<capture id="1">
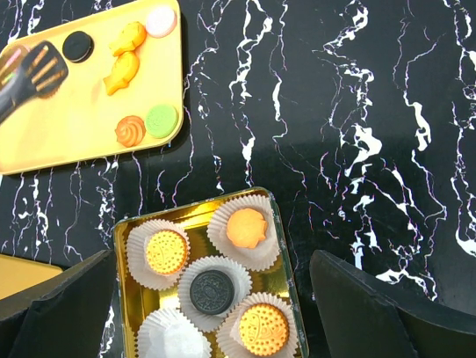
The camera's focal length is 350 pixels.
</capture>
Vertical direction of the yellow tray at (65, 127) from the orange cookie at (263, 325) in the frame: up
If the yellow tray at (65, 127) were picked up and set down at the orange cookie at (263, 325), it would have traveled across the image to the right.
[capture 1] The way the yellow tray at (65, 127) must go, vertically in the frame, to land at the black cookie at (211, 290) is down.
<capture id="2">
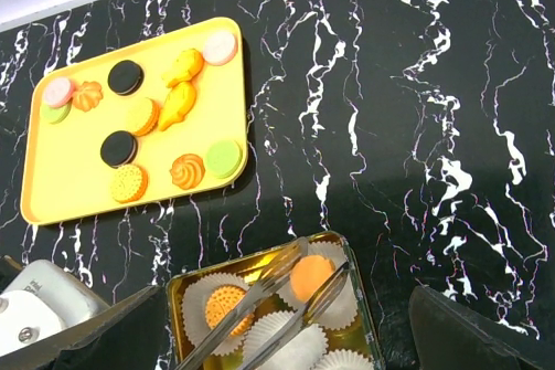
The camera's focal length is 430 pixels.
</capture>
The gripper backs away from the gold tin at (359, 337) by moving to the left.
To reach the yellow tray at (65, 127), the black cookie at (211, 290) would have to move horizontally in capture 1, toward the left.
